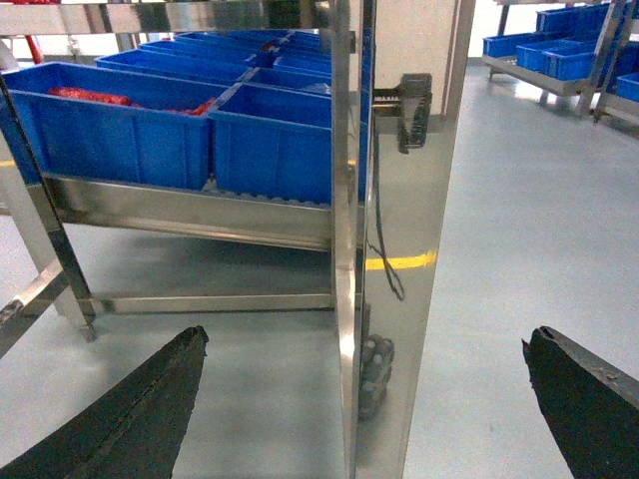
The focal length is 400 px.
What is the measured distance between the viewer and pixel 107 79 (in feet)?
3.469

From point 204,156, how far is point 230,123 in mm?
102

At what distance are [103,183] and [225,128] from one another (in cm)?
27.8

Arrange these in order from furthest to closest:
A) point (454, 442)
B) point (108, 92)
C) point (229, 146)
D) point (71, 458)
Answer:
point (108, 92) > point (229, 146) > point (454, 442) > point (71, 458)

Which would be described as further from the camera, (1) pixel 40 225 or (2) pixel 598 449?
(1) pixel 40 225

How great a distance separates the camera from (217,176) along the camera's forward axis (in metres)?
0.871

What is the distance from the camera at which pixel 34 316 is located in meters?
0.711

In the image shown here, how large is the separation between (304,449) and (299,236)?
42.9cm

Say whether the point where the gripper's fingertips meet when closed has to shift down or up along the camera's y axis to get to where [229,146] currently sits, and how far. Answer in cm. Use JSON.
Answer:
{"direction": "up", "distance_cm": 23.5}

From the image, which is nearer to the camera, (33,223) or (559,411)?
(559,411)

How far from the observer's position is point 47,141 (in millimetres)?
817

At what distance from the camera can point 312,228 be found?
881mm

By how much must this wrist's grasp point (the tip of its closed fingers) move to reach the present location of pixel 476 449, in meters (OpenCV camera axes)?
(0.251, 0.326, 0.581)

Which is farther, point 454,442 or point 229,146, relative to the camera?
point 229,146

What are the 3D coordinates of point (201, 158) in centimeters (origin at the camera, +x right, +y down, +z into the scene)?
(-26.5, -19.0, 84.8)

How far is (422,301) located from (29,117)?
0.898m

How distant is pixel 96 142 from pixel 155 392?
89.3 centimetres

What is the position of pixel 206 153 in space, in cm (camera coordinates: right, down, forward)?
(-25.7, -20.3, 85.6)

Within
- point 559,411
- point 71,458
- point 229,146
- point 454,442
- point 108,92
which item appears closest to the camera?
point 71,458

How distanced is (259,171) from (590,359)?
833mm

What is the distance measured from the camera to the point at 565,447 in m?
0.086

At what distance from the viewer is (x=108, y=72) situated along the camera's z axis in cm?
105.0

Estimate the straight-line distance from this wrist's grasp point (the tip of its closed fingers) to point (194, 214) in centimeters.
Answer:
81.6

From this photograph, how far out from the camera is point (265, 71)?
1373 mm

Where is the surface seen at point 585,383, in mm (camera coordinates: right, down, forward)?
(51, 27, 78)

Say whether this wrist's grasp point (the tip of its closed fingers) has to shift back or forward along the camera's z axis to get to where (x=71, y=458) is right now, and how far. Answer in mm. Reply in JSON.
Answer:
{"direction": "back", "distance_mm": 39}

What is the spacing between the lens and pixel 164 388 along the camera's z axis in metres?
0.083
